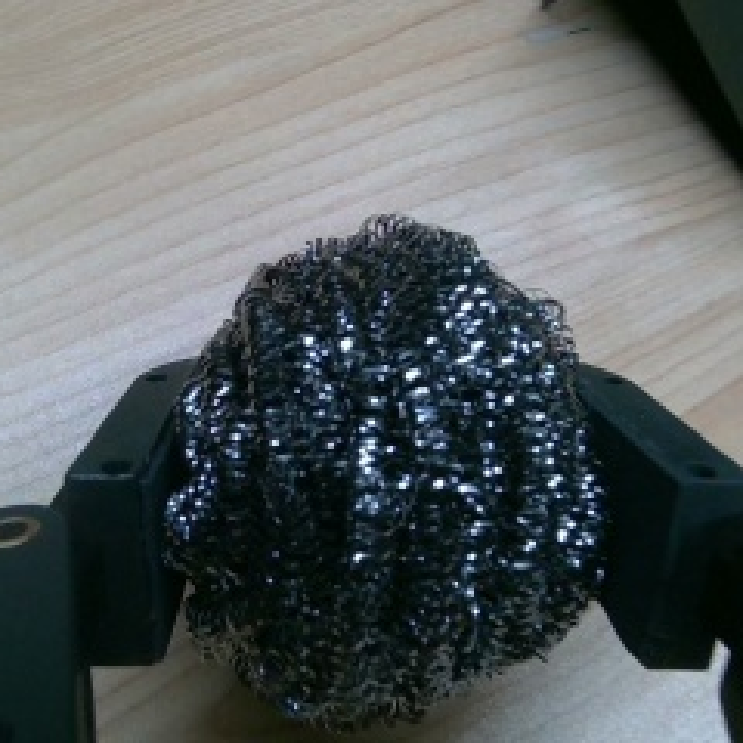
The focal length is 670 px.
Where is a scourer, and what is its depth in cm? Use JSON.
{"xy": [385, 515], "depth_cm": 6.9}
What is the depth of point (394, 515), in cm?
6.9
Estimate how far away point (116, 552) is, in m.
0.07
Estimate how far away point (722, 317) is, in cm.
14.3
